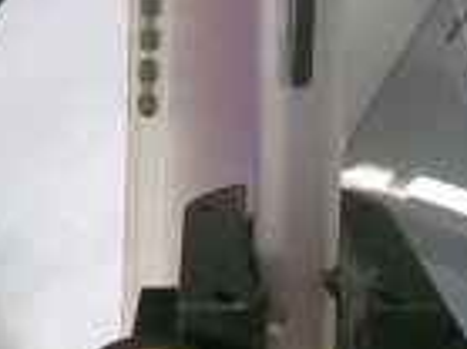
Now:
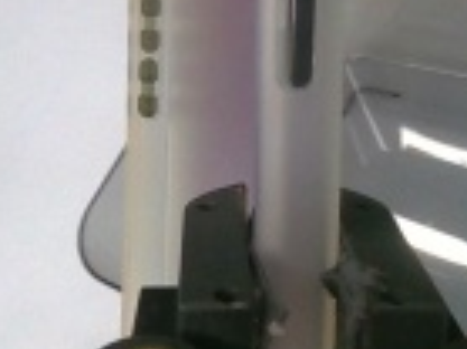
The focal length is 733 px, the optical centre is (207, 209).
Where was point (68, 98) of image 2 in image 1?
hidden
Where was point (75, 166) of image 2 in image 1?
hidden
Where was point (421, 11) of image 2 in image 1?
out of view
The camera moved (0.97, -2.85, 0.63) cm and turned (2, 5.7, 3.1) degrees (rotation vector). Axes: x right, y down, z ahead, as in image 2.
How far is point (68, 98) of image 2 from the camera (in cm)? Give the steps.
Match in image 1: hidden, so can't triangulate
Estimated depth ~ 43.2 cm
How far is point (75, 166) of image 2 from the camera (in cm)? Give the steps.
Match in image 1: hidden, so can't triangulate
Estimated depth ~ 40.5 cm
